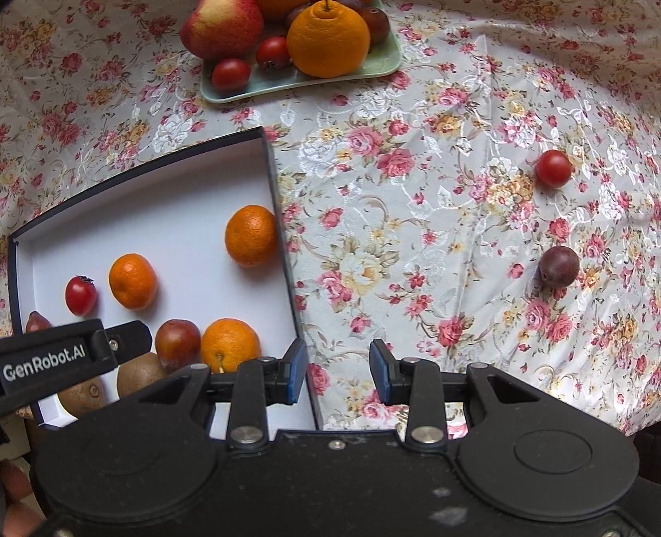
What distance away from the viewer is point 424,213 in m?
0.218

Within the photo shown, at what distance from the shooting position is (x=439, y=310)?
8.36 inches

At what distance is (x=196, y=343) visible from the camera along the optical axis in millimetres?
194

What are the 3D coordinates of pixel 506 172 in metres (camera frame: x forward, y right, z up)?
(0.220, 0.138, 0.081)

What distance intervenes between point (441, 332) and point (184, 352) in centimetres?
18.1

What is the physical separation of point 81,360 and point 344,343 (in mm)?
165

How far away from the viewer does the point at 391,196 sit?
0.720ft

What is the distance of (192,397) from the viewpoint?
6.8cm

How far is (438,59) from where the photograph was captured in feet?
0.754

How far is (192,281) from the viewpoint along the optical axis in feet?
0.699

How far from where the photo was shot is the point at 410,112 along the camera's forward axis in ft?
0.737

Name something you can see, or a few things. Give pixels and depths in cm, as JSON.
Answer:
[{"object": "dark plum", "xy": [558, 266], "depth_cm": 18.8}, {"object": "loose tomato", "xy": [554, 168], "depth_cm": 19.7}, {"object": "pale green plate", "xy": [288, 83], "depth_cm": 22.8}, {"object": "flowered cloth", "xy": [413, 206], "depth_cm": 21.9}, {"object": "white floor", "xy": [165, 215], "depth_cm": 21.6}, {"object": "apple", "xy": [223, 24], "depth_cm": 17.4}]

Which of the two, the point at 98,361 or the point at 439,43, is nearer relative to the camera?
the point at 98,361

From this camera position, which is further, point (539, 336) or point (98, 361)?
point (539, 336)

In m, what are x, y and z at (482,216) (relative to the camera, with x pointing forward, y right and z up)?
(0.215, 0.109, 0.041)

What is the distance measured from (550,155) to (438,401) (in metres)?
0.235

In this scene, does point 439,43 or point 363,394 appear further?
point 439,43

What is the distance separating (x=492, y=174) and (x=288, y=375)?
217 mm
